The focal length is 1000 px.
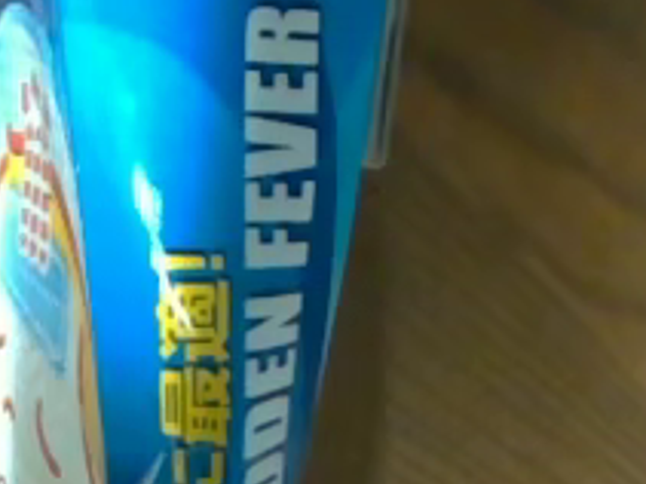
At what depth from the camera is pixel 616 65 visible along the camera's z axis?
0.702ft

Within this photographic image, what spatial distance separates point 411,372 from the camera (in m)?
0.207

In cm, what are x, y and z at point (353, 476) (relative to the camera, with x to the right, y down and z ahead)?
(0.6, 4.9, 20.6)

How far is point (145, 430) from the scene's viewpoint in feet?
0.240

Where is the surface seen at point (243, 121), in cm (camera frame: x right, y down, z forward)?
(-0.6, -0.9, 7.2)

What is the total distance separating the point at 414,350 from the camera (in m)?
0.206

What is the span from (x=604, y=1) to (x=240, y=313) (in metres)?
0.158

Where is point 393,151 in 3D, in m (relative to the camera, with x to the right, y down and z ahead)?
(0.013, -0.017, 0.195)

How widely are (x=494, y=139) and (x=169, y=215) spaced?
141mm

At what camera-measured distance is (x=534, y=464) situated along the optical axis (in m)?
0.226

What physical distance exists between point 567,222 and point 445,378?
0.136 ft

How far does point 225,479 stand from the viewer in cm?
7.4

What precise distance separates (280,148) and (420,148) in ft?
0.415

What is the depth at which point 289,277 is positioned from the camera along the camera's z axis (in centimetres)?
7.5

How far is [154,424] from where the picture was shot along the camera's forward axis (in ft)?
0.239

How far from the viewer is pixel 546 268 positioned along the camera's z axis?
21.7 cm
